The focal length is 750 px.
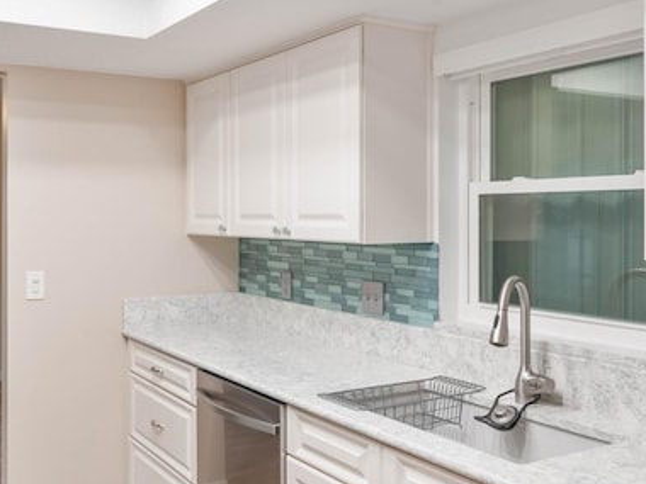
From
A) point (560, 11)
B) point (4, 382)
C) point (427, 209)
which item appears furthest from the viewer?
point (4, 382)

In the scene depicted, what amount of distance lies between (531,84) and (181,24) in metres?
1.19

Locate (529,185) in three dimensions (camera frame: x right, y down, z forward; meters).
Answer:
(0.66, -0.18, 2.49)

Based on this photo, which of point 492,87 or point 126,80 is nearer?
point 492,87

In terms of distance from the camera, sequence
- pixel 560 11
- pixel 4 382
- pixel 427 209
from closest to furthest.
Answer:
pixel 560 11 < pixel 427 209 < pixel 4 382

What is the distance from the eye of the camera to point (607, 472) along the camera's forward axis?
168 centimetres

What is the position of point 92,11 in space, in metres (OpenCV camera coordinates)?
(-0.84, -0.84, 2.62)

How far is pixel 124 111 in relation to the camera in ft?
11.3

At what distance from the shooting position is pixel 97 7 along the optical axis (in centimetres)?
263

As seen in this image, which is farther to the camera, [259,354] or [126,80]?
[126,80]

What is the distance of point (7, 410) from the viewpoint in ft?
10.4

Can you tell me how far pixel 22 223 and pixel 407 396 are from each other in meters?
1.83

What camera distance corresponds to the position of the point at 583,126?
2345mm

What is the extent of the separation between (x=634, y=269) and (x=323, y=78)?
1179mm

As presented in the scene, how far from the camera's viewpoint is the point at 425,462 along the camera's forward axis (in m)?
1.83

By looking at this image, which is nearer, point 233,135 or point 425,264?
point 425,264

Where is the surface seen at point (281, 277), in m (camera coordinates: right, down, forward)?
(-0.20, 0.16, 3.47)

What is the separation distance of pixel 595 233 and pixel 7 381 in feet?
7.98

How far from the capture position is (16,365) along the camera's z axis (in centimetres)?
317

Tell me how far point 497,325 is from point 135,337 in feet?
5.82

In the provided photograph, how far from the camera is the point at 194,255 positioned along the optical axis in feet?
12.0

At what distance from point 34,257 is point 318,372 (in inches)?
57.0

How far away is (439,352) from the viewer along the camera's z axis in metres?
2.63
